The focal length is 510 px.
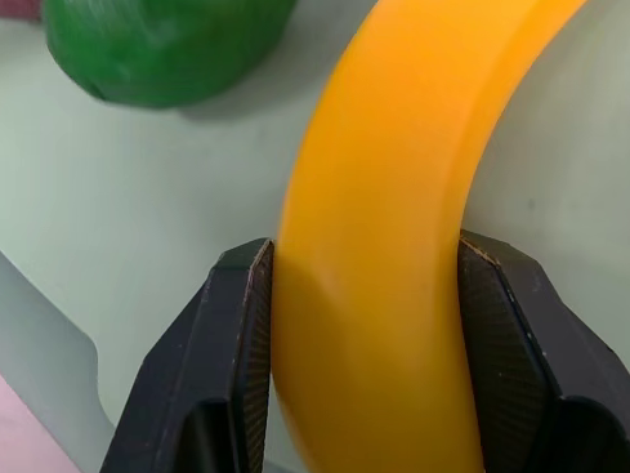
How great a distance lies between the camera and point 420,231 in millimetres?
81

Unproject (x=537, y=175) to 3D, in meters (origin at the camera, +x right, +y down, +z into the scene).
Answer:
(0.046, -0.013, 0.106)

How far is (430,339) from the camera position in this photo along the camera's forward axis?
7.7 centimetres

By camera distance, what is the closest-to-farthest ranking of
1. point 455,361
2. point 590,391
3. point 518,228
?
point 590,391, point 455,361, point 518,228

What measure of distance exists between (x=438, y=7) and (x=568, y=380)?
6.6 cm

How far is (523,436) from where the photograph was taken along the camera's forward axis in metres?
0.06

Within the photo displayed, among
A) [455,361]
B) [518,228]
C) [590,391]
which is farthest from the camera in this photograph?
[518,228]

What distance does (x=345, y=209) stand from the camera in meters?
0.08

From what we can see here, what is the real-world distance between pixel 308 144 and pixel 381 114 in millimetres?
14

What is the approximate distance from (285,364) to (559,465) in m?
0.04

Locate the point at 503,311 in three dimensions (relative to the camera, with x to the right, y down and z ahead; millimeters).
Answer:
(25, 10, 68)

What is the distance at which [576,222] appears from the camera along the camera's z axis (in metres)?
0.10

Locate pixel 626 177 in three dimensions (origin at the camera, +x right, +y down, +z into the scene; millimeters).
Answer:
(63, -12, 102)

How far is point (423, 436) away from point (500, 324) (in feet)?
0.07

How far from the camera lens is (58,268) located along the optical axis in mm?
138

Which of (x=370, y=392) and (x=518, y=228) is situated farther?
(x=518, y=228)

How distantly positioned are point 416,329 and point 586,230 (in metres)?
0.05

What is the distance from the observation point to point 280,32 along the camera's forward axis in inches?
5.02

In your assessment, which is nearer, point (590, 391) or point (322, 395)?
point (590, 391)

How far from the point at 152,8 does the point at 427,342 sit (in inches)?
3.34

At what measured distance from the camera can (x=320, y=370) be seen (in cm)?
8.1

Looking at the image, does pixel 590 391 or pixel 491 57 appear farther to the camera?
pixel 491 57

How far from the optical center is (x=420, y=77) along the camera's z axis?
87mm
